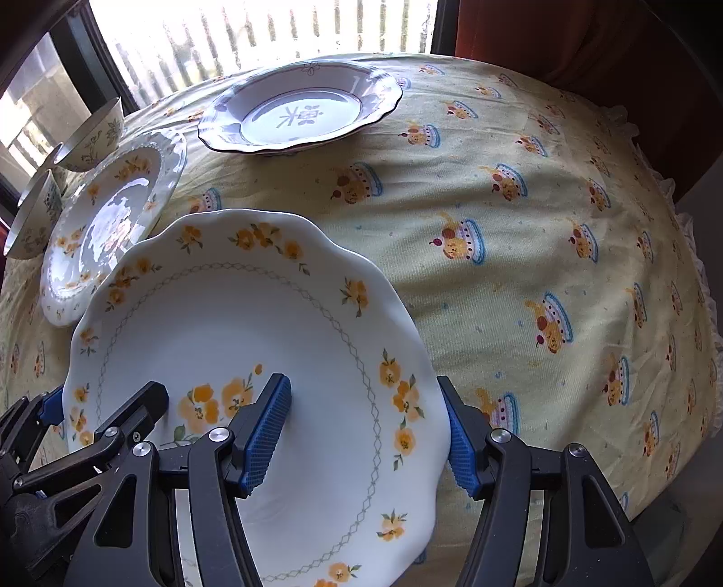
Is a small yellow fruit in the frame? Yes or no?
No.
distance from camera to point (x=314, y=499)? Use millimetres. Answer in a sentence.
Judging by eye, point (x=314, y=499) is 102 millimeters from the camera.
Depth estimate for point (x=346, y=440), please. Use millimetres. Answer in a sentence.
The range from the camera to point (x=346, y=440) is 106 millimeters.
